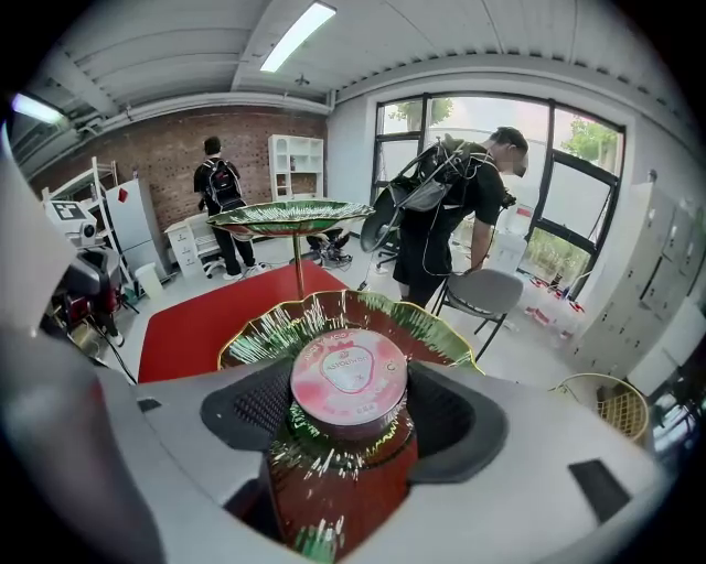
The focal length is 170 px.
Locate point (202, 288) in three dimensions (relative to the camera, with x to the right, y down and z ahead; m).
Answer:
(-1.890, 0.120, 1.723)

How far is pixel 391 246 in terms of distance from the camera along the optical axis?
9.264ft

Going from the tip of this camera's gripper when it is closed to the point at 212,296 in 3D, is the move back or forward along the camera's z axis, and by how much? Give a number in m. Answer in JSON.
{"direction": "forward", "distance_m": 0.333}

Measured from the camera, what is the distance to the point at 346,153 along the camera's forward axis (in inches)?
109.62

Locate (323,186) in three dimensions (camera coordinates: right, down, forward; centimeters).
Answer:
(-59.3, -203.7, 340.2)

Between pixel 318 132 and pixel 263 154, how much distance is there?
129.0 cm

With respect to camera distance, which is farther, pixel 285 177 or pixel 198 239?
pixel 285 177

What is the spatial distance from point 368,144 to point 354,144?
0.905 feet

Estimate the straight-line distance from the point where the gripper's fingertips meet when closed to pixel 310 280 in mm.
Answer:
457

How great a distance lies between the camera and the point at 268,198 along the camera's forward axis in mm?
2877

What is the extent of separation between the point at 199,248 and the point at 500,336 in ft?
11.667

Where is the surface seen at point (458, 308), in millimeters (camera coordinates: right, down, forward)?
(744, 210, 1032)

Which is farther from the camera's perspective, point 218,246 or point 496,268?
point 218,246

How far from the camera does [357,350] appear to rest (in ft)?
0.295

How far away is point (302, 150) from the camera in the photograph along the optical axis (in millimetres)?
2616

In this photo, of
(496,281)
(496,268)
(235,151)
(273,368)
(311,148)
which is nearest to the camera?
(273,368)

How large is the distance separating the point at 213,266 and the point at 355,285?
201.6 cm

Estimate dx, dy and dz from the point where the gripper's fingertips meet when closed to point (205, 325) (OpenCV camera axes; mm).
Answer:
(-367, 68, 238)

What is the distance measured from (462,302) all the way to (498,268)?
860mm

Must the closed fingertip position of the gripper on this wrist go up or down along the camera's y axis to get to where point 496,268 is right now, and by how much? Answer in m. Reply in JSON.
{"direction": "up", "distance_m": 0.160}

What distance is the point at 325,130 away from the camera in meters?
2.884

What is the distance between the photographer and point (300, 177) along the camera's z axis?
3.053 metres

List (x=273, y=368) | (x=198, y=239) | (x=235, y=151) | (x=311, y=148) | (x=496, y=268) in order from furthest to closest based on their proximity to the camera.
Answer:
1. (x=311, y=148)
2. (x=235, y=151)
3. (x=198, y=239)
4. (x=496, y=268)
5. (x=273, y=368)

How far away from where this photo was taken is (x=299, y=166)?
9.120 feet

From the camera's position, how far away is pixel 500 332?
1317 mm

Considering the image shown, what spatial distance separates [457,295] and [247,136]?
146.22 inches

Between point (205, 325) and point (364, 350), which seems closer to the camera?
point (364, 350)
